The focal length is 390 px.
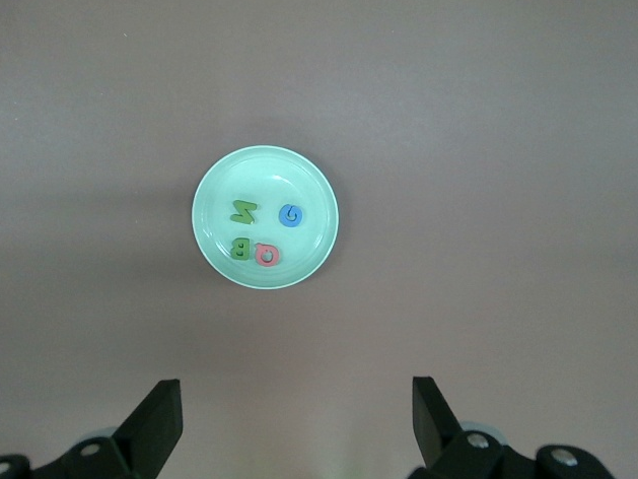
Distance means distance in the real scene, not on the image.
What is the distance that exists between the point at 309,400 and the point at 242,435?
12.7cm

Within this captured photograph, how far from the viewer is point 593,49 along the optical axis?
51.9 cm

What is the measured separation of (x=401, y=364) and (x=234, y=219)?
1.118 ft

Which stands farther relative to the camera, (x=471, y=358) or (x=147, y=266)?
(x=471, y=358)

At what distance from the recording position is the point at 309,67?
20.31 inches

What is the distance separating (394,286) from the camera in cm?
58.6

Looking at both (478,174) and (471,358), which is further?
(471,358)

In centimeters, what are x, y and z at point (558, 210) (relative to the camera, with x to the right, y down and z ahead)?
(35.0, -4.2, 56.6)

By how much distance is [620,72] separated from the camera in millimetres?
526

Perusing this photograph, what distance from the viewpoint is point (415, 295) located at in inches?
23.24

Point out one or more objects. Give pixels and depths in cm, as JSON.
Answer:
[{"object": "mint green plate", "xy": [270, 172], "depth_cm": 54.0}]

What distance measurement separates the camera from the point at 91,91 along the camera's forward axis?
51.5 cm

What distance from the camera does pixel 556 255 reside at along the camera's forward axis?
1.908 ft

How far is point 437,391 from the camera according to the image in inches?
5.19

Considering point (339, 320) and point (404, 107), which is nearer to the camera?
point (404, 107)

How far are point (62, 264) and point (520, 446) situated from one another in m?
0.786

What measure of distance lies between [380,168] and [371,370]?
313 mm

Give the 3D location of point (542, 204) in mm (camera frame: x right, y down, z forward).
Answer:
(324, -51, 564)
